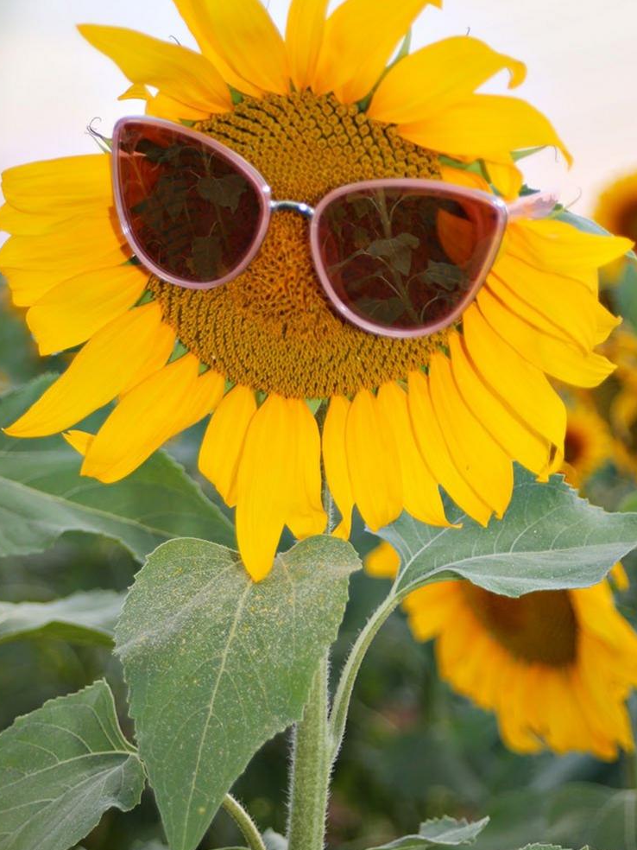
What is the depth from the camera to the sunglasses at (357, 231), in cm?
52.5
